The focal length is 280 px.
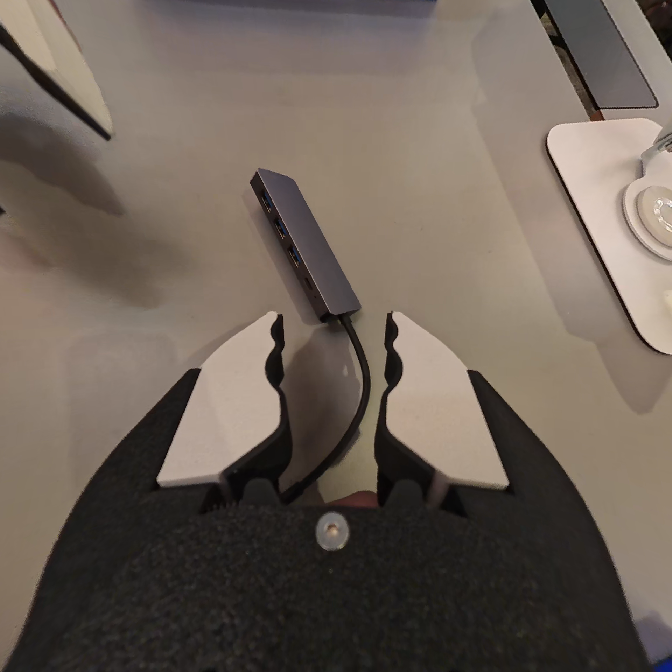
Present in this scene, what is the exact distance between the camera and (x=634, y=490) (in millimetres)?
196

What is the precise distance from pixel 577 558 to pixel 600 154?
1.208 ft

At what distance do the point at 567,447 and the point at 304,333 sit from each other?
196 millimetres

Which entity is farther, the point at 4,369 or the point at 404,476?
the point at 4,369

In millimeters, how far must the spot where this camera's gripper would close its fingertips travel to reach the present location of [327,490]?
98

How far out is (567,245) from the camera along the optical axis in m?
0.238

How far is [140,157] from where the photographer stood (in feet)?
0.595

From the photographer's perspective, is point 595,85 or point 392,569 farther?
point 595,85

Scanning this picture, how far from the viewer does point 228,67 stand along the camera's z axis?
0.211 metres

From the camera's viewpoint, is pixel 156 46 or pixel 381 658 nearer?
pixel 381 658

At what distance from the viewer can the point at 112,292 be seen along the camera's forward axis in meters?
0.160

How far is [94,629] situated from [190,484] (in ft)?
0.076

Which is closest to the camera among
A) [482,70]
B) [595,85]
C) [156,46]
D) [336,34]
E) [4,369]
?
[4,369]

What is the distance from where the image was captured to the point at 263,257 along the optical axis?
18.3 cm

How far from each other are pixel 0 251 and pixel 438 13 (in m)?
0.408

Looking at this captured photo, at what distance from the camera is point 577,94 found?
0.293m

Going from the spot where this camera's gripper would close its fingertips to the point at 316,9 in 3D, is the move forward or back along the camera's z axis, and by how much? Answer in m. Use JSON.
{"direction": "forward", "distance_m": 0.100}

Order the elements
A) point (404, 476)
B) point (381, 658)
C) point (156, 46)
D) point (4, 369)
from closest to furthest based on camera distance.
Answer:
point (381, 658), point (404, 476), point (4, 369), point (156, 46)

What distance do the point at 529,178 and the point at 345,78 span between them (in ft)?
0.586

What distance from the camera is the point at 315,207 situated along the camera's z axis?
0.652ft

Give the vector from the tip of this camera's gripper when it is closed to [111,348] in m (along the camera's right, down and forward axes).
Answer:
(-0.122, 0.016, 0.010)

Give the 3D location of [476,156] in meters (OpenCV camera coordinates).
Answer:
(0.120, -0.153, 0.241)

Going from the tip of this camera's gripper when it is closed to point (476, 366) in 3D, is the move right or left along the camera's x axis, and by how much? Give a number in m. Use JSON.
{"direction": "right", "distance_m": 0.097}

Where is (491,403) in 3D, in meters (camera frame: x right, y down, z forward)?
(0.044, 0.019, 0.079)

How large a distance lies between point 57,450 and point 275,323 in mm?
130

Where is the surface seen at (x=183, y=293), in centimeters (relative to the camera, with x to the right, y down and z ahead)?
(-9.1, -2.5, 16.8)

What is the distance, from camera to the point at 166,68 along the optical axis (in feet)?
0.656
